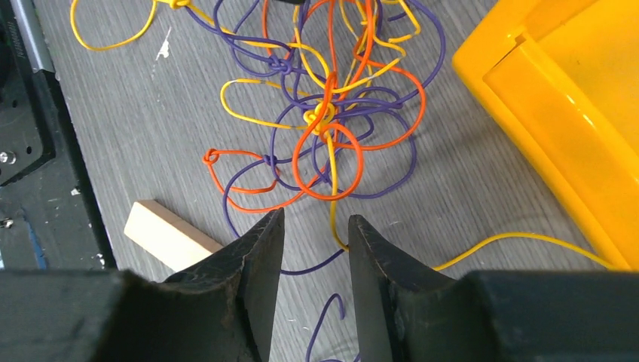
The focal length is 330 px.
Query: To measure how far the small wooden block located at <176, 243> is from the gripper, holding the tape's zero end at the small wooden block located at <176, 243>, which way would the tape run as seen from the camera, left or right?
Result: right
Query: Would the yellow bin located at <546, 58> appear on the left or right if this photo were shown mirrored?
Result: left
